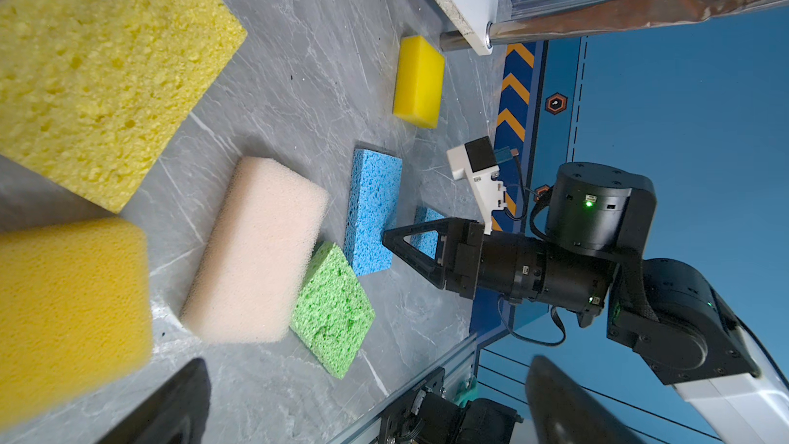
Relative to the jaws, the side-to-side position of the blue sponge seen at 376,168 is 1 centimeter right.
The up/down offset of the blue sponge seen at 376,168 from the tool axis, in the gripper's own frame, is 5 centimeters down.
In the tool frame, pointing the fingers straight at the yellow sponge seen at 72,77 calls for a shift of 13 centimeters left and 7 centimeters up.
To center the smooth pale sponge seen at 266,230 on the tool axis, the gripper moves 7 centimeters left and 3 centimeters down.
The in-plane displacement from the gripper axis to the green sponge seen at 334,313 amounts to 3 centimeters left and 14 centimeters down.
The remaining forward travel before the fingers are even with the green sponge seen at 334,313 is 16 centimeters.
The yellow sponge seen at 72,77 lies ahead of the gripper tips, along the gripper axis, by 9 centimeters.
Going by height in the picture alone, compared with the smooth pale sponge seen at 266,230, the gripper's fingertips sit lower.
